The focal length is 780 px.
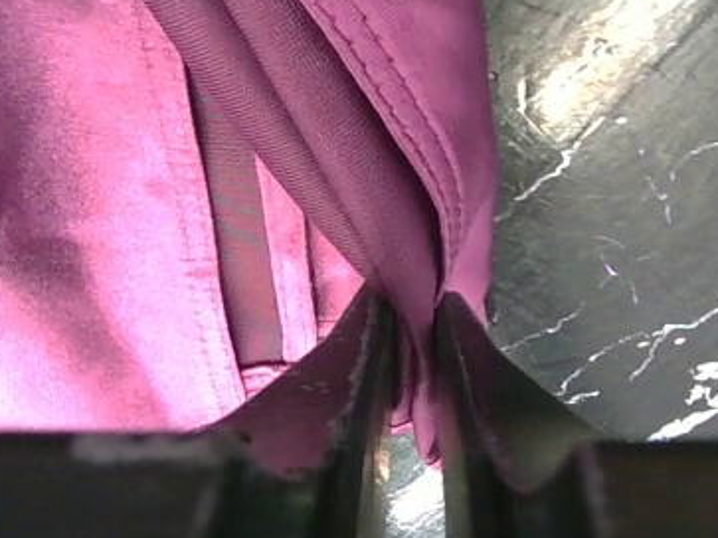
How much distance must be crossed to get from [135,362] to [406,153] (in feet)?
0.284

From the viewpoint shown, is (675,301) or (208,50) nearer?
(208,50)

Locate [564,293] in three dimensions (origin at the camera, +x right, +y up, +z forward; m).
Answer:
(0.047, -0.006, 0.175)

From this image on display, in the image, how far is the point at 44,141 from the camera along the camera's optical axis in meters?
0.139

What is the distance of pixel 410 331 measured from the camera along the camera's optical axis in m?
0.128

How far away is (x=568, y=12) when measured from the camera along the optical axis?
130mm

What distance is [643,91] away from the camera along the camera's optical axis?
140 millimetres

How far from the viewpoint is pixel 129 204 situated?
14.8cm

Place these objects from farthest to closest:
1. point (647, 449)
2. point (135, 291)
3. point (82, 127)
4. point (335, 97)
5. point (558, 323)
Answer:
point (558, 323) → point (135, 291) → point (82, 127) → point (335, 97) → point (647, 449)

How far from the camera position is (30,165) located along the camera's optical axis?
14.2 cm

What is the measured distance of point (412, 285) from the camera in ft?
0.407

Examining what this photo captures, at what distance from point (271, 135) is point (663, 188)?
0.275ft

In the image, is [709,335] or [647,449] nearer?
[647,449]

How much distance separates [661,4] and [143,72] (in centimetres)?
9.0

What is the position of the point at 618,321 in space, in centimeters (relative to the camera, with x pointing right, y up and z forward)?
(6.1, -1.2, 18.1)

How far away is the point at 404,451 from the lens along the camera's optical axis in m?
0.216

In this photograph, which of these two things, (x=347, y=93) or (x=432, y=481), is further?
(x=432, y=481)

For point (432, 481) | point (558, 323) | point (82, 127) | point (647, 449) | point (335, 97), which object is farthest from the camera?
point (432, 481)

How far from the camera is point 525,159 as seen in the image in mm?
151

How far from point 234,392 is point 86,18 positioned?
0.087m

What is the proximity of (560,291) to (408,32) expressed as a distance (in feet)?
0.280

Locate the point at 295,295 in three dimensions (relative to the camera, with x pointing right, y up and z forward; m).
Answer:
(-0.013, -0.005, 0.164)

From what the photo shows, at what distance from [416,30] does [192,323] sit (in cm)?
8.3
